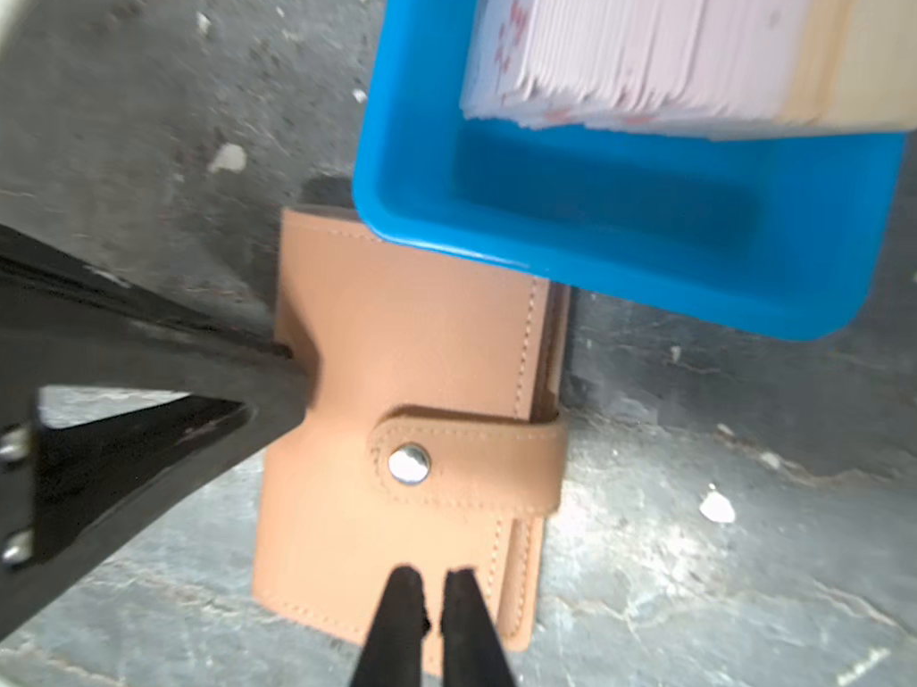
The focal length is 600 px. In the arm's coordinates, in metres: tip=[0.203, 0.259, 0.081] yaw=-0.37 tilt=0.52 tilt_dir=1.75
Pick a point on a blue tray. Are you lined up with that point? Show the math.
Blue tray: at (729, 233)
Spot straight below the gripper: (505, 472)
Error right in the picture ≈ 0.051 m
Error up in the picture ≈ 0.055 m
Picture right, in the arm's axes = (cos(yaw), sin(yaw)) = (cos(-0.37), sin(-0.37)) = (0.932, -0.362)
Picture up, in the arm's axes = (-sin(yaw), cos(yaw)) = (0.362, 0.932)
Move = error right × picture right + error up × picture up = 0.051 × (0.932, -0.362) + 0.055 × (0.362, 0.932) = (0.067, 0.033) m
New position = tip + move = (0.203, 0.259) + (0.067, 0.033) = (0.270, 0.292) m
Length of the move = √(0.067² + 0.033²) = 0.075 m
Lined up (within 0.02 m)? 0.075 ≥ 0.02, so no
